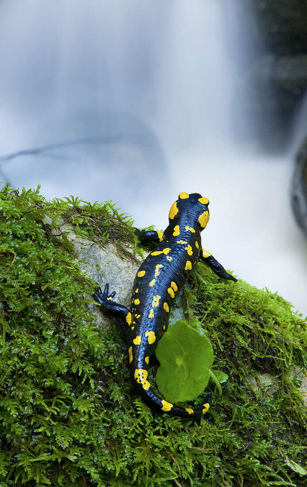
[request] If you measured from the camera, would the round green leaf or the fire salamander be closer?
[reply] The round green leaf.
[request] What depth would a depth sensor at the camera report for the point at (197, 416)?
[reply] 27.0 centimetres.
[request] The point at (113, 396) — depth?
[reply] 25.8 centimetres.
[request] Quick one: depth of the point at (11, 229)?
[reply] 26.8 centimetres.
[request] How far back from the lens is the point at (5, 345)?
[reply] 23.7 centimetres.
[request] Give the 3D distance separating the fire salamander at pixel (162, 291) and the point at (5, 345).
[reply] 10.9 centimetres.
